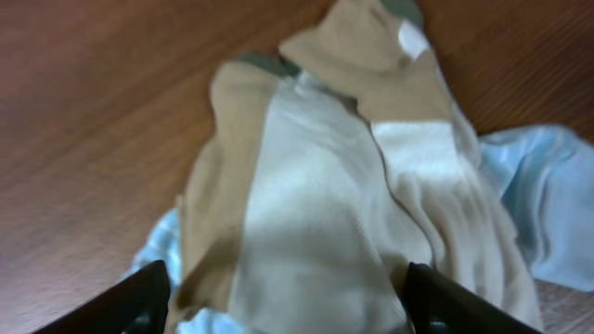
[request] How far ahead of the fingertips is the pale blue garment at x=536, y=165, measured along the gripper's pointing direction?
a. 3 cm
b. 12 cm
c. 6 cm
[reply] c
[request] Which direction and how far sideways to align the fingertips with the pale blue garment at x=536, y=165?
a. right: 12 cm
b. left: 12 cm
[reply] a
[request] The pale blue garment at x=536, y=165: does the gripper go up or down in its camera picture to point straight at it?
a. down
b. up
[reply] b
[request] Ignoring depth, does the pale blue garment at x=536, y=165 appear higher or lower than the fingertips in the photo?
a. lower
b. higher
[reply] b
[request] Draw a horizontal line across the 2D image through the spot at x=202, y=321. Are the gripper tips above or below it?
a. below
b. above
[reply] b
